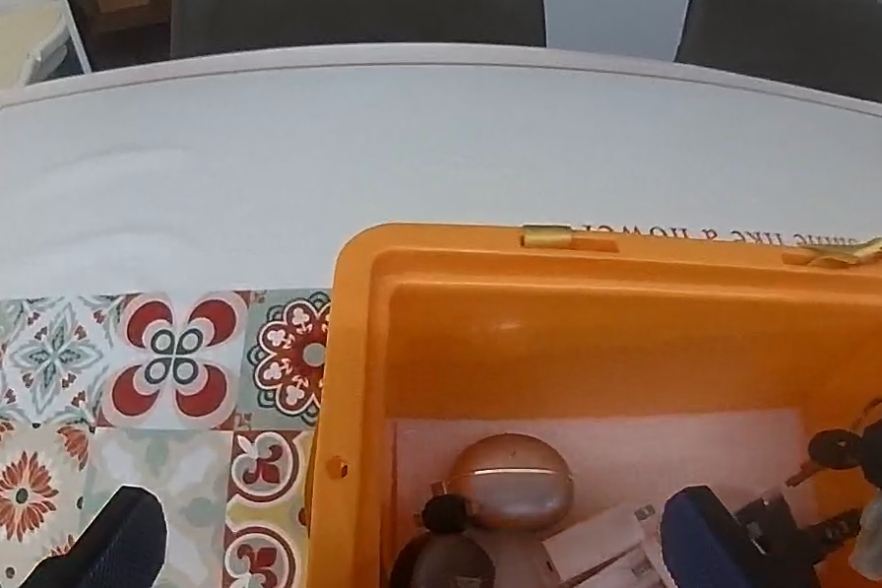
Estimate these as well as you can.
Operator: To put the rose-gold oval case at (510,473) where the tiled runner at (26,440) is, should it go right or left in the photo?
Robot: left
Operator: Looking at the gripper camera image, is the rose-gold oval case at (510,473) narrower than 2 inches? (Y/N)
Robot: N
